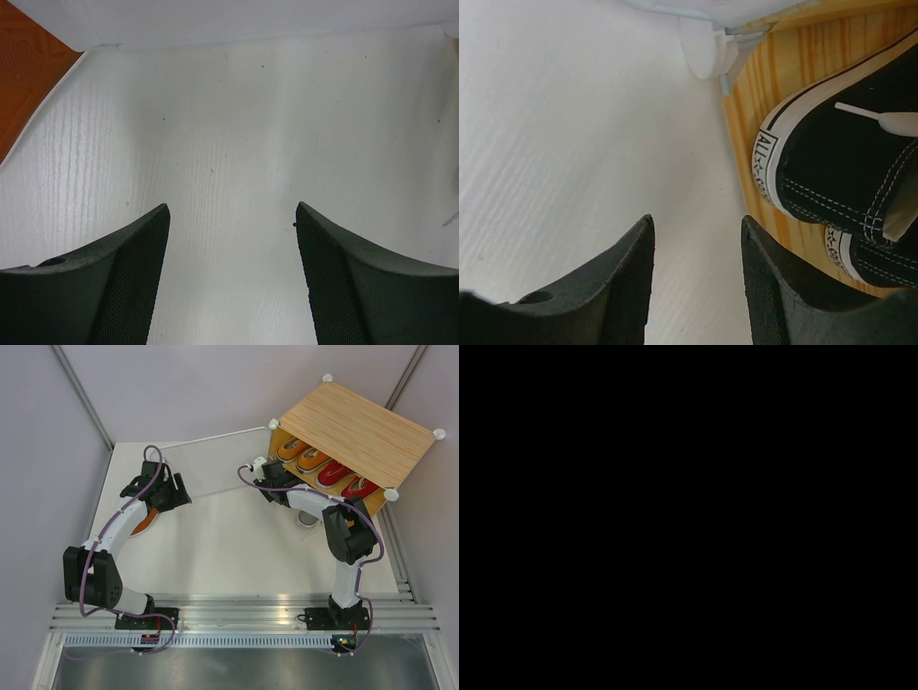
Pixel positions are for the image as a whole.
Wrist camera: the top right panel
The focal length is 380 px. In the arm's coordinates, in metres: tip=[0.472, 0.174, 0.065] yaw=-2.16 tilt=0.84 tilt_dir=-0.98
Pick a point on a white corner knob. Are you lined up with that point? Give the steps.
White corner knob: at (705, 48)
Spot straight below the gripper: (658, 202)
Error right in the image ≈ 0.021 m
Error up in the image ≈ 0.077 m
Image right, in the arm's axes = (cos(yaw), sin(yaw)) = (cos(-2.16), sin(-2.16)) = (-0.556, -0.831)
Image up, in the arm's axes = (-sin(yaw), cos(yaw)) = (0.831, -0.556)
Move = error right × image right + error up × image up = 0.021 × (-0.556, -0.831) + 0.077 × (0.831, -0.556) = (0.052, -0.060) m
New position = tip + move = (0.472, 0.174) + (0.052, -0.060) = (0.524, 0.114) m
Length of the move = √(0.052² + (-0.060)²) = 0.079 m
Lined up (within 0.02 m)? 0.079 ≥ 0.02, so no
